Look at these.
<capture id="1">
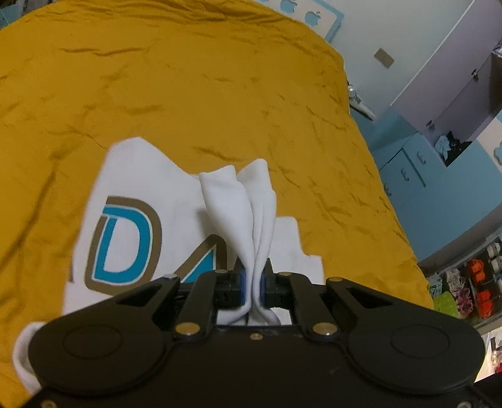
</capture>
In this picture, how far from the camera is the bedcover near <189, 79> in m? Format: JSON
{"estimate_m": 0.46}
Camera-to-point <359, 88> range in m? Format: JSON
{"estimate_m": 1.48}
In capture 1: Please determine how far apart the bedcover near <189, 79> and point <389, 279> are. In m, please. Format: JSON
{"estimate_m": 0.57}
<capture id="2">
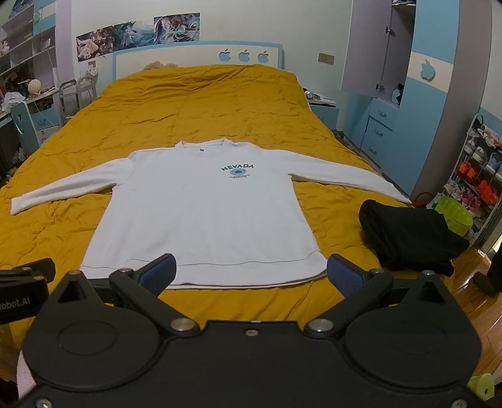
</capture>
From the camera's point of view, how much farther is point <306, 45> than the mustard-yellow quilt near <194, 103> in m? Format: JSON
{"estimate_m": 0.48}
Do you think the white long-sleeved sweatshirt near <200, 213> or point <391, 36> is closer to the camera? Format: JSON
{"estimate": "white long-sleeved sweatshirt near <200, 213>"}
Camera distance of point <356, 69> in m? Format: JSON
{"estimate_m": 1.60}
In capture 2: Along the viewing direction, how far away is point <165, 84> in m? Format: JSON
{"estimate_m": 1.38}
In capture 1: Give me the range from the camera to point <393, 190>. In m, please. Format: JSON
{"estimate_m": 1.47}
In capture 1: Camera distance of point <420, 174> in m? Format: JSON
{"estimate_m": 1.30}
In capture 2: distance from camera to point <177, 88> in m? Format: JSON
{"estimate_m": 1.42}
